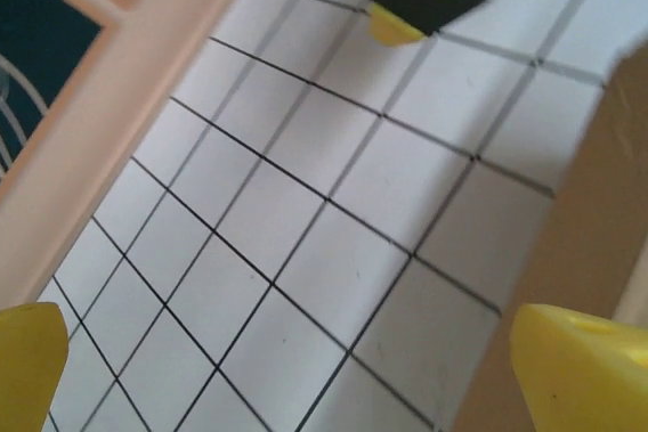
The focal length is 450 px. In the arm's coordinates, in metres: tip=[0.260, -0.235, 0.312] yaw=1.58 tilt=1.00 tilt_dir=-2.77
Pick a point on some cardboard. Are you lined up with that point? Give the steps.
Cardboard: at (588, 246)
Going straight down, the gripper lands at: (480, 361)
Error right in the image ≈ 0.070 m
Error up in the image ≈ 0.039 m
Image right, in the arm's axes = (cos(yaw), sin(yaw)) = (cos(1.58), sin(1.58)) = (-0.009, 1.000)
Image up, in the arm's axes = (-sin(yaw), cos(yaw)) = (-1.000, -0.009)
Move = error right × image right + error up × image up = 0.070 × (-0.009, 1.000) + 0.039 × (-1.000, -0.009) = (-0.040, 0.070) m
Goal = tip + move = (0.260, -0.235) + (-0.040, 0.070) = (0.220, -0.165) m
Distance to move = √((-0.040)² + 0.070²) = 0.081 m
Lined up (within 0.02 m)? 0.081 ≥ 0.02, so no
